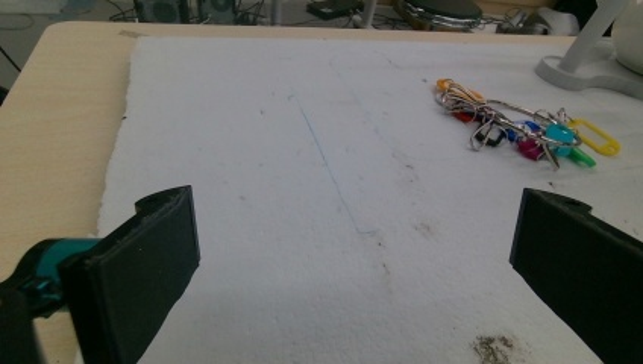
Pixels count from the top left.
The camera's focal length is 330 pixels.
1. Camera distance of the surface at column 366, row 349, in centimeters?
The camera is 15.1cm from the surface at column 366, row 349.
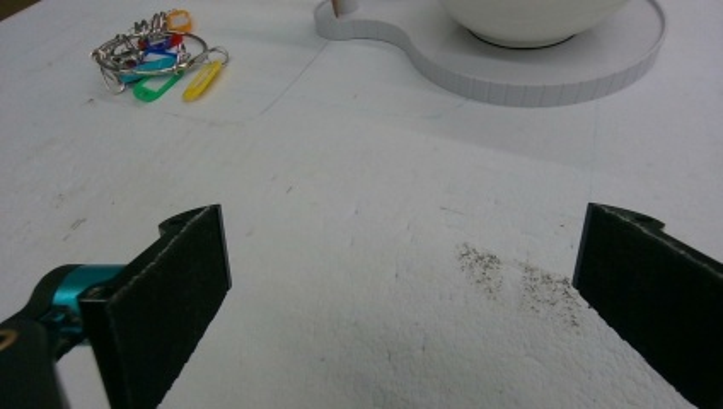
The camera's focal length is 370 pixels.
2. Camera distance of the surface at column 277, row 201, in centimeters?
The camera is 20.3cm from the surface at column 277, row 201.
